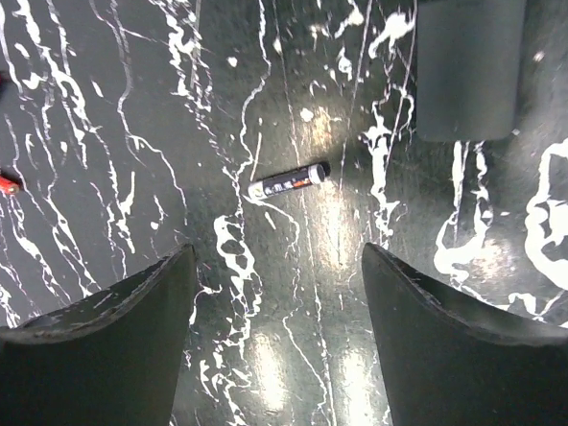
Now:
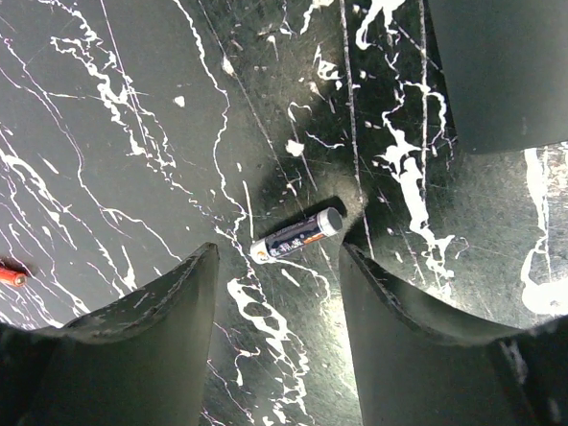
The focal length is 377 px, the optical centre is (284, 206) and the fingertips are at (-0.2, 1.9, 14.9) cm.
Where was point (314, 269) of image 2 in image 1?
[291, 215]
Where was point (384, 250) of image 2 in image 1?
[348, 207]
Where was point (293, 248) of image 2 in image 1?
[284, 190]
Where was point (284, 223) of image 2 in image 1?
[280, 171]
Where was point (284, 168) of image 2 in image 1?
[294, 129]
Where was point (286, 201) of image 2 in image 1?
[287, 154]
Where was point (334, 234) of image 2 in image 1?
[318, 183]
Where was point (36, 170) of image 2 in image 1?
[82, 90]
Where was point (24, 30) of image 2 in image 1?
out of view
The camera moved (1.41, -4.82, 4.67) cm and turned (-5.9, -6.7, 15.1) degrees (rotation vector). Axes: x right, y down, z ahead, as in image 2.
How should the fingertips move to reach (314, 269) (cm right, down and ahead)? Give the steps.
In image 1: (291, 215)
Lens distortion: small
Without the rotation = (291, 215) rotated by (5.9, 6.7, -15.1) degrees = (332, 168)
Shift in y = 168 - 269 = -101 px
Pixels from centre = 168 - 206 = -38 px
Depth = (focal length * move down - pixels from centre * move ahead) / shift = (377 * (-4.82) - (-38) * 4.67) / (-101) = (-1817.14 - (-177.46)) / (-101) = -1639.68 / (-101) = 16.2 cm
Right of the camera = (x - centre x) * depth / focal length = (314 - 284) * 16.2 / 377 = 1.3 cm
Down from the camera = (y - centre y) * depth / focal length = (269 - 206) * 16.2 / 377 = 2.7 cm
From the fingertips = (right, down, depth) - fingertips = (1.3, 2.7, 16.2) - (-0.2, 1.9, 14.9) = (1.5, 0.8, 1.3) cm
If I closed now, would that point be between the fingertips? maybe
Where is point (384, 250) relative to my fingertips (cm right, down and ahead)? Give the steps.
In image 1: (348, 207)
Lens distortion: small
Without the rotation = (348, 207) rotated by (5.9, 6.7, -15.1) degrees = (387, 145)
Shift in y = 145 - 250 = -105 px
Pixels from centre = 145 - 206 = -61 px
Depth = (focal length * move down - pixels from centre * move ahead) / shift = (377 * (-4.82) - (-61) * 4.67) / (-105) = (-1817.14 - (-284.87)) / (-105) = -1532.27 / (-105) = 14.6 cm
Right of the camera = (x - centre x) * depth / focal length = (384 - 284) * 14.6 / 377 = 3.9 cm
Down from the camera = (y - centre y) * depth / focal length = (250 - 206) * 14.6 / 377 = 1.7 cm
From the fingertips = (right, down, depth) - fingertips = (3.9, 1.7, 14.6) - (-0.2, 1.9, 14.9) = (4.1, -0.2, -0.3) cm
If I closed now, would that point be between the fingertips? maybe
